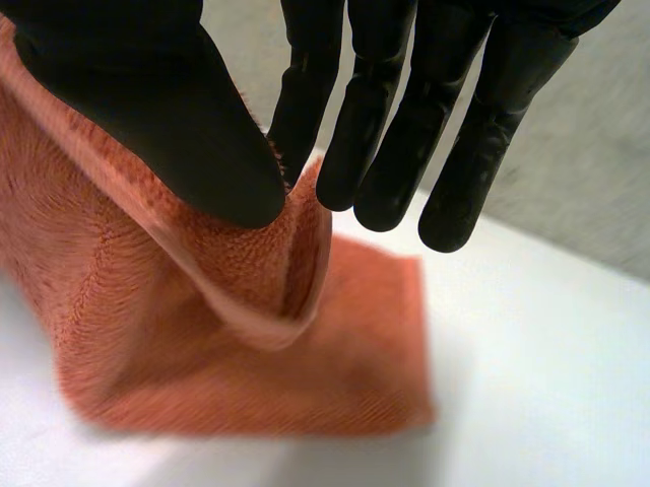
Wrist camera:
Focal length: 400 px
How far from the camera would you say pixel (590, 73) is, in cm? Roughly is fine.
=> 52 cm
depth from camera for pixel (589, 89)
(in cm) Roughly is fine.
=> 52 cm
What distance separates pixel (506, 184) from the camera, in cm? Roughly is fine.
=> 60 cm
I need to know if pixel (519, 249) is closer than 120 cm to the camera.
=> yep
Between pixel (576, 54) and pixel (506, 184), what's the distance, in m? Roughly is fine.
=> 0.19 m
